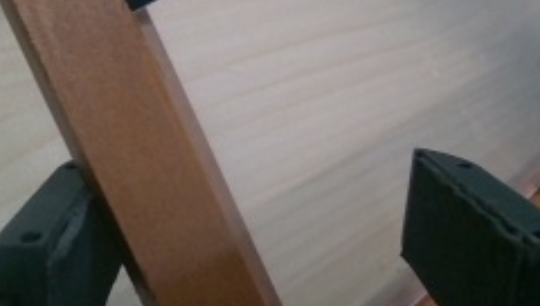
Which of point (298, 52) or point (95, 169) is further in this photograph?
point (298, 52)

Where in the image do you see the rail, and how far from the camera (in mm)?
[160,187], 76 mm

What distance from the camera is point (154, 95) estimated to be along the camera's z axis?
80mm

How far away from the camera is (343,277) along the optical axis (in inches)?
6.57

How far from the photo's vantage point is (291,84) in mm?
195

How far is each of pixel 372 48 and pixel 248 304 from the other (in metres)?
0.17

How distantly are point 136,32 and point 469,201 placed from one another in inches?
2.36

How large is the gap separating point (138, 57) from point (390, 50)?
0.17m

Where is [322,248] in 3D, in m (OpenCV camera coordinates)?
(0.017, 0.032, 0.168)

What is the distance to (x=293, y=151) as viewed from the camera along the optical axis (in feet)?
0.59

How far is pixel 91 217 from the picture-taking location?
0.07m

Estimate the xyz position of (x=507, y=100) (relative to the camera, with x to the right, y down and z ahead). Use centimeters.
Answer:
(11.7, -2.6, 25.7)

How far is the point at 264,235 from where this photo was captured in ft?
0.53

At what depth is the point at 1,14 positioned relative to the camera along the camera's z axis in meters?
0.15

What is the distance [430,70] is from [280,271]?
134mm

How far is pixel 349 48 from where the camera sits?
221 mm

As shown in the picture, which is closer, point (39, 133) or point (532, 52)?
point (39, 133)

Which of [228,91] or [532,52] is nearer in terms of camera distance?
[228,91]
